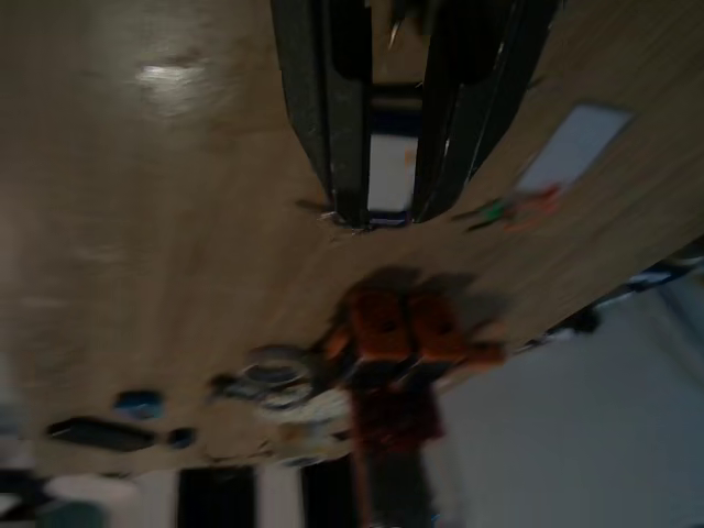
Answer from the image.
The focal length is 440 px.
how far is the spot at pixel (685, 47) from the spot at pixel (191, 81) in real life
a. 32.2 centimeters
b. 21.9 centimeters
a

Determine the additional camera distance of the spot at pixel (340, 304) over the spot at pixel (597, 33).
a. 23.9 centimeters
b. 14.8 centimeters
a

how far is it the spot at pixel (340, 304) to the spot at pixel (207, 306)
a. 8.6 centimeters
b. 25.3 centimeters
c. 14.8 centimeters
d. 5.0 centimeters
c

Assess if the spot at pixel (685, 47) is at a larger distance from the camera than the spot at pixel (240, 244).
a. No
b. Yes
a

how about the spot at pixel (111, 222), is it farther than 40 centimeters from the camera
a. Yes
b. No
b

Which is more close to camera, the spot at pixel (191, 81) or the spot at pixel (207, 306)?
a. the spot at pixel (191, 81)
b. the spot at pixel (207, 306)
a

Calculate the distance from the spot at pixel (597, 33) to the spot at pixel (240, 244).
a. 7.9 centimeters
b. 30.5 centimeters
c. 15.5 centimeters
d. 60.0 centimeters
b

